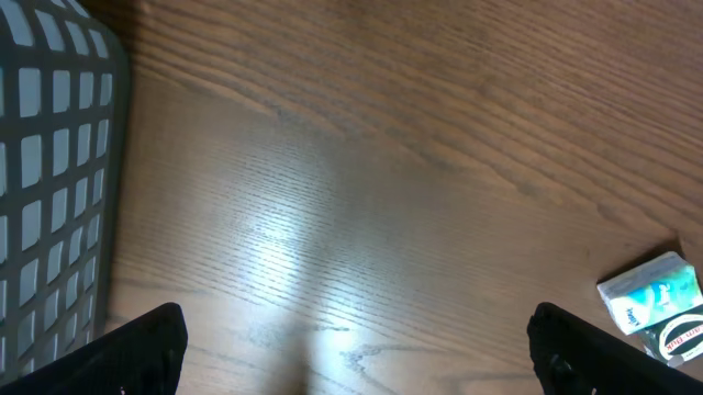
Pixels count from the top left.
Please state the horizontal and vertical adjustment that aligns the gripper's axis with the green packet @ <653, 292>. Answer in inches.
right by 10.9; down by 5.9

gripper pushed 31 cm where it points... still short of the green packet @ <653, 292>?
no

